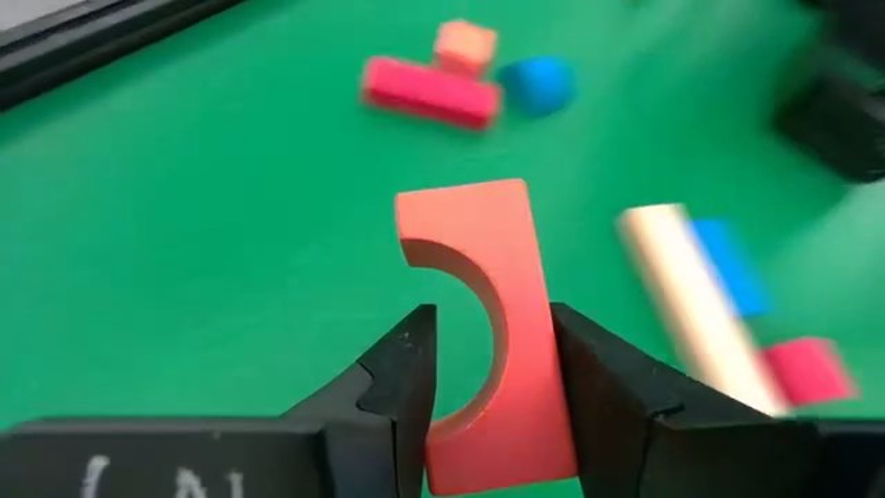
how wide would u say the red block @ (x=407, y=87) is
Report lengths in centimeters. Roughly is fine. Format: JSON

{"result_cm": 3}

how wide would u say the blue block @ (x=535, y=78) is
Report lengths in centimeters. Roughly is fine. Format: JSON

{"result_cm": 4}

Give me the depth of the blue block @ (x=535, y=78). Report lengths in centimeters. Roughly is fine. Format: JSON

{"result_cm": 28}

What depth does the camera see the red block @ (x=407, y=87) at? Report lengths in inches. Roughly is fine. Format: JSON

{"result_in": 10}

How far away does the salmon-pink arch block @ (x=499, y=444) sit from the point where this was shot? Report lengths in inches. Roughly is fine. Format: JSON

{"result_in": 3}

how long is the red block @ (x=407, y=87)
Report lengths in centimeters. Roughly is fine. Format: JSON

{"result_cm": 8}

